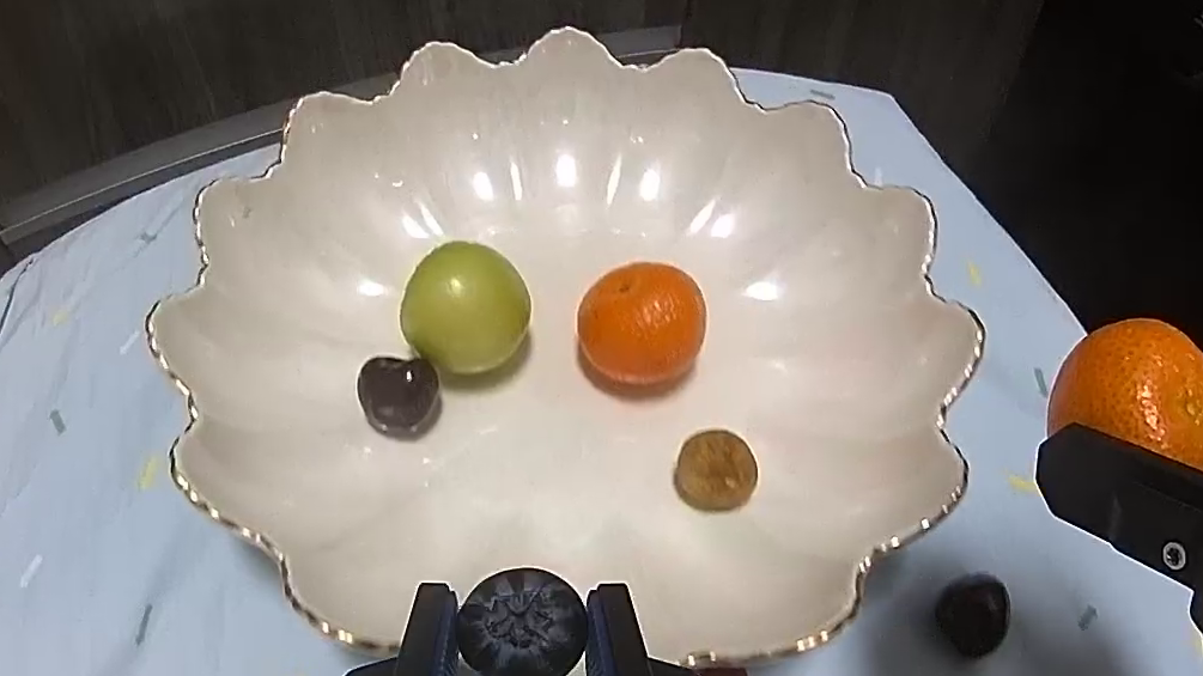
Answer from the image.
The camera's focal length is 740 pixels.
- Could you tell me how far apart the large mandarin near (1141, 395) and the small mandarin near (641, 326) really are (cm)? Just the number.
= 17.2
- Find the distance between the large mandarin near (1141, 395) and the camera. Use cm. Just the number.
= 10.1
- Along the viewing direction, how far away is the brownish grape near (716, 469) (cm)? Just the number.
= 23.9
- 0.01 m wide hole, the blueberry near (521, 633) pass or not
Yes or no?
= no
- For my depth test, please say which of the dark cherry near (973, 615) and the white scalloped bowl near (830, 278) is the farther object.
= white scalloped bowl
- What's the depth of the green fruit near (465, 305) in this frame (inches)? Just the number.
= 10.0
